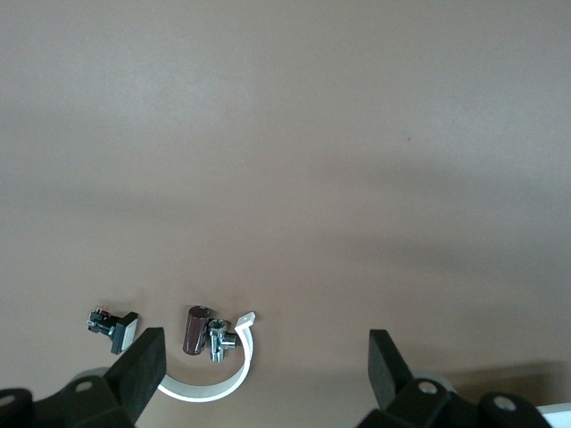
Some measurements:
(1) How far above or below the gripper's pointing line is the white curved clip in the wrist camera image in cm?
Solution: 22.3 centimetres down
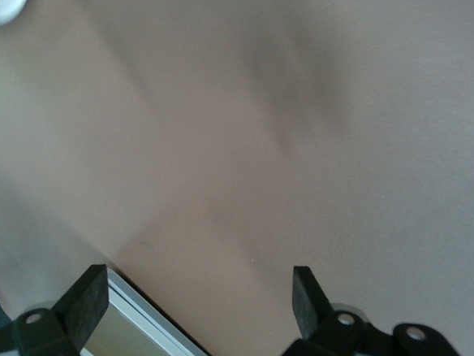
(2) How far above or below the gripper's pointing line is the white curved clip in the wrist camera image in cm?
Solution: 18.0 centimetres up
